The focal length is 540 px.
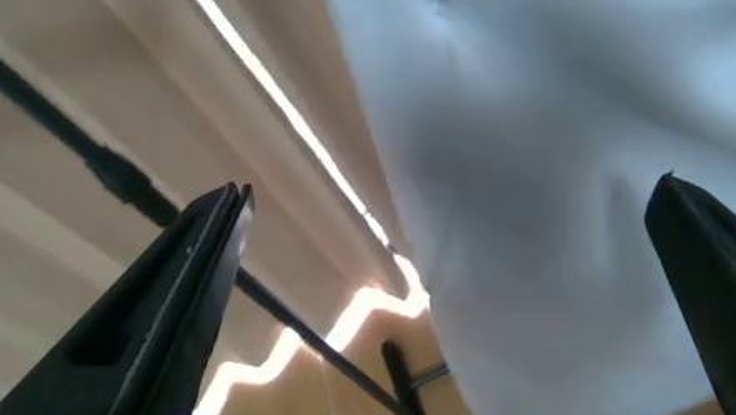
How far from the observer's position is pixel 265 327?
118.5cm

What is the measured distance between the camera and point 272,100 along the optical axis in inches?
30.47

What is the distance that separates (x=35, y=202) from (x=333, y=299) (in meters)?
0.567

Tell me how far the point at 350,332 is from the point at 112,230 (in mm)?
537

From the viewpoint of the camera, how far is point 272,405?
3.946 feet

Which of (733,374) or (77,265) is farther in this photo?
(77,265)

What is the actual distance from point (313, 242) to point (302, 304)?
5.76 inches

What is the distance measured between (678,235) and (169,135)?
0.754 meters

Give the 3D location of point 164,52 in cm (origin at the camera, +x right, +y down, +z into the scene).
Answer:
(-25.9, -19.7, 71.9)

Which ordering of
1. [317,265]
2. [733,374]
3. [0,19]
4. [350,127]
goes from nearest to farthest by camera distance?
[733,374]
[0,19]
[350,127]
[317,265]

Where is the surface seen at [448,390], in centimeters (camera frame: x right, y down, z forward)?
(16.1, 36.4, 106.2)

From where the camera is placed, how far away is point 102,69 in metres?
0.707

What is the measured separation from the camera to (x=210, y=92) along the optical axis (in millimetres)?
767

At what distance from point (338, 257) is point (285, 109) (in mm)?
379

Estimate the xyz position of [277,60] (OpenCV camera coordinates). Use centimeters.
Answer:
(-11.8, -19.2, 73.0)

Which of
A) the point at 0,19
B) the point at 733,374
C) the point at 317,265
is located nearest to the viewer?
the point at 733,374

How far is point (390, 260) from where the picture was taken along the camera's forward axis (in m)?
1.075

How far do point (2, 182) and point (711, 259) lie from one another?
33.76 inches

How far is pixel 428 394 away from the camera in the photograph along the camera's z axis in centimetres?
107.0

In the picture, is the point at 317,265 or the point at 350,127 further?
the point at 317,265

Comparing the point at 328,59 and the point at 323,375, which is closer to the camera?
the point at 328,59

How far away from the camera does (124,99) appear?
738 mm

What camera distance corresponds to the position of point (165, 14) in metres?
0.673
